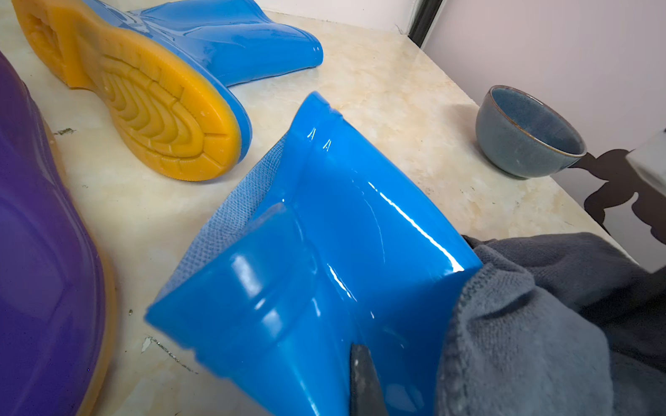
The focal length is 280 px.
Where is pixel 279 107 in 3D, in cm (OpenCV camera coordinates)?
(-6.2, -11.0, 33.2)

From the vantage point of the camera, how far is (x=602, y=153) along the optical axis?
1.420 feet

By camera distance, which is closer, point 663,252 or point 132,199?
point 132,199

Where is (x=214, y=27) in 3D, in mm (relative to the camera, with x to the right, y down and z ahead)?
(-132, -188, 319)

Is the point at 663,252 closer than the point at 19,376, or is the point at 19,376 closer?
the point at 19,376

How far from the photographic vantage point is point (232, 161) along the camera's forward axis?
0.200 metres

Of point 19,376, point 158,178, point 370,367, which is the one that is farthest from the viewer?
point 158,178

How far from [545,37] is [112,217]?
658mm

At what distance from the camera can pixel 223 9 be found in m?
0.376

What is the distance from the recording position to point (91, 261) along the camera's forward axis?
6.00 inches

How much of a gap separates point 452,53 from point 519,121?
30.0cm

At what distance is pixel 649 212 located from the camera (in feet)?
1.295

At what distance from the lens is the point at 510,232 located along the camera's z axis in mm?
315

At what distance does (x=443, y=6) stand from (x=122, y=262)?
30.36 inches

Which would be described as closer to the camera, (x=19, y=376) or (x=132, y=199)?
(x=19, y=376)

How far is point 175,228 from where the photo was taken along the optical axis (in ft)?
0.668

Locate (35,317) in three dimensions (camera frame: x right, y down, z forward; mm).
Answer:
(-129, 45, 125)

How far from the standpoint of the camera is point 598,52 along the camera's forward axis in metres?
0.423

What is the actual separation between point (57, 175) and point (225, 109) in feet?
0.351

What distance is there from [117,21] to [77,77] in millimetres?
73

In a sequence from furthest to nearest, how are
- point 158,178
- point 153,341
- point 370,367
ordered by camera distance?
point 158,178, point 153,341, point 370,367

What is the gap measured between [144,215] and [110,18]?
0.457ft

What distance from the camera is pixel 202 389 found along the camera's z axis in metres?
0.152
